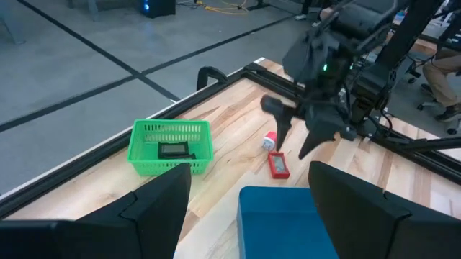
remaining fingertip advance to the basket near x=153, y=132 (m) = 0.37
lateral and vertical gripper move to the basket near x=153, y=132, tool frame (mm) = left by 181, then down by 116
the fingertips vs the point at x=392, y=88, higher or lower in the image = lower
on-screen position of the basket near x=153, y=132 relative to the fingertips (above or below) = above
